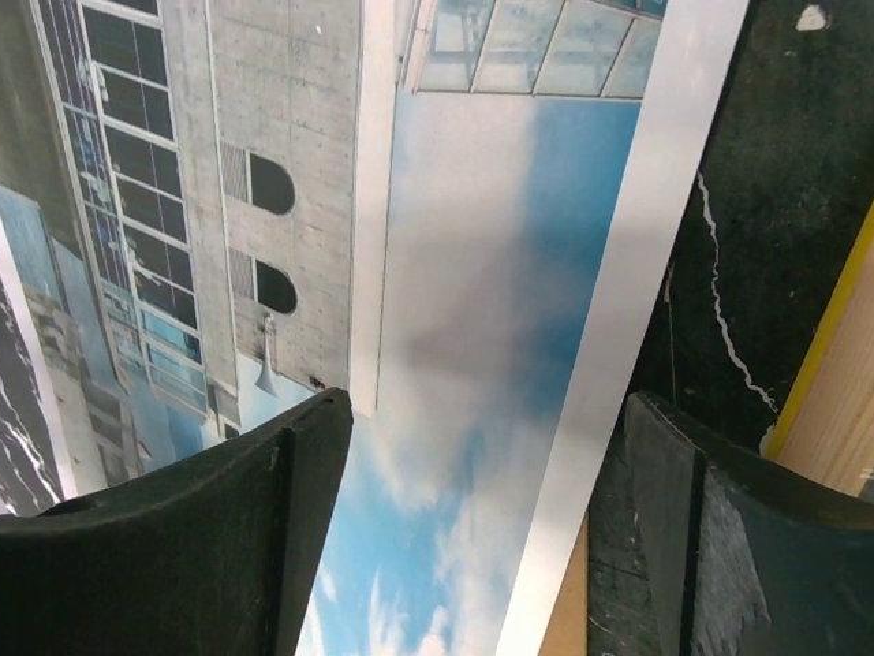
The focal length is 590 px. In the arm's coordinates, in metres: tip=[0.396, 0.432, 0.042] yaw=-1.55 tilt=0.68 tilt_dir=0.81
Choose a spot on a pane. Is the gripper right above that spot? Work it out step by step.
Pane: at (560, 78)
Going straight down, the gripper lands at: (515, 378)
Gap right in the image ≈ 0.013 m
Gap up in the image ≈ 0.075 m
Image right, in the arm's axes = (cos(yaw), sin(yaw)) = (cos(-1.55), sin(-1.55)) = (0.021, -1.000)
Image up, in the arm's axes = (-sin(yaw), cos(yaw)) = (1.000, 0.021)
Move = gap right × image right + gap up × image up = 0.013 × (0.021, -1.000) + 0.075 × (1.000, 0.021) = (0.075, -0.011) m
New position = tip + move = (0.396, 0.432) + (0.075, -0.011) = (0.471, 0.421) m
Distance to move = √(0.075² + (-0.011)²) = 0.076 m
Lined up (within 0.02 m)? 0.076 ≥ 0.02, so no
